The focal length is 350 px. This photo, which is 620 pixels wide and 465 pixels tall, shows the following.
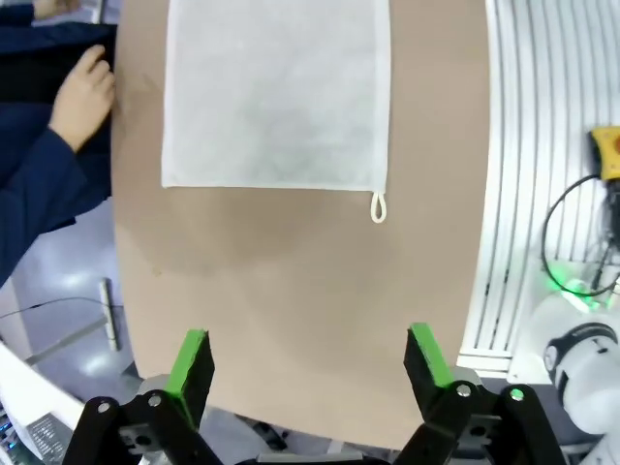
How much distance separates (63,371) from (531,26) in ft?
11.686

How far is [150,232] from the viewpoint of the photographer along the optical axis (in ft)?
1.827

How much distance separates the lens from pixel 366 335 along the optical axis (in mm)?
476

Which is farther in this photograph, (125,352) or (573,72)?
(125,352)

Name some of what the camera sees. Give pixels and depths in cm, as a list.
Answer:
- white towel (277, 92): 43.7 cm

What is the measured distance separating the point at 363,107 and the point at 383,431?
48.8 centimetres

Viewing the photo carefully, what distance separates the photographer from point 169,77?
48.2cm

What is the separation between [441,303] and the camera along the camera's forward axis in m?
0.433

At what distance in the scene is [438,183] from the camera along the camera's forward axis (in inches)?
15.85

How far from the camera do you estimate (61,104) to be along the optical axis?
38.8 cm

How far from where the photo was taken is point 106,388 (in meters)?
2.210

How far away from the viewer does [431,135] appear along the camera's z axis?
39.2cm

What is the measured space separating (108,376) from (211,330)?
7.302 ft

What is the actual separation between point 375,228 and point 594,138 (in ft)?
1.357

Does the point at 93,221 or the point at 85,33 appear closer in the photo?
the point at 85,33

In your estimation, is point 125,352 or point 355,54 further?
point 125,352

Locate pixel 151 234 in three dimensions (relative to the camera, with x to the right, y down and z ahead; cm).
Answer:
(-26.5, -0.8, 55.7)

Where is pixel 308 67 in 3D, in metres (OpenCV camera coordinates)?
(0.000, -0.222, 0.417)
